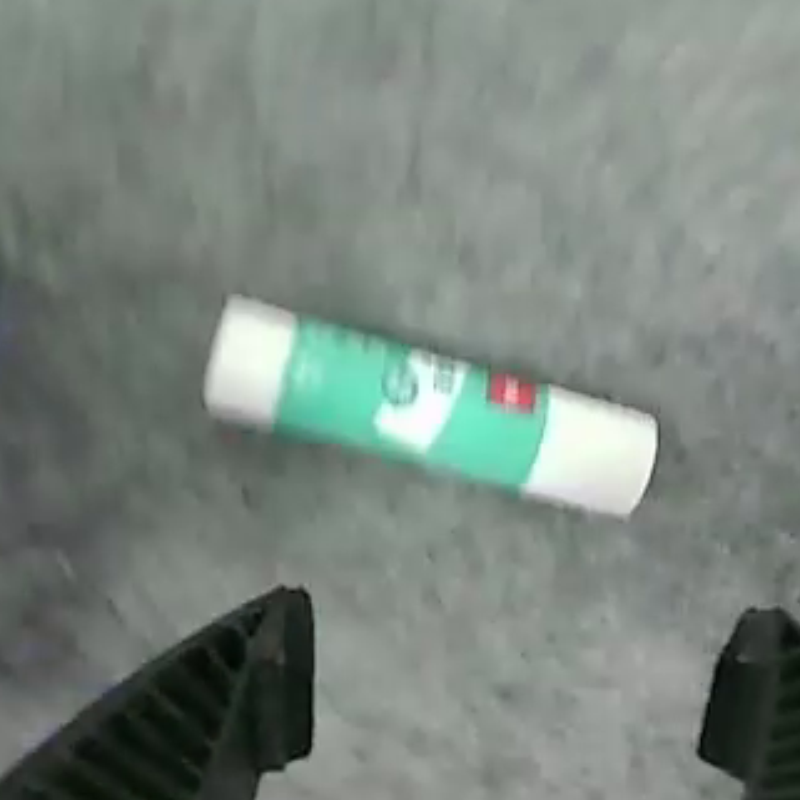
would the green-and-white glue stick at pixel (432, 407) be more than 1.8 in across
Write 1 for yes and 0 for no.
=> 0
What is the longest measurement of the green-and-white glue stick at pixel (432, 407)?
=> 3.4 in
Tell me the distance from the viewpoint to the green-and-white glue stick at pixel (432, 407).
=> 8.3 in
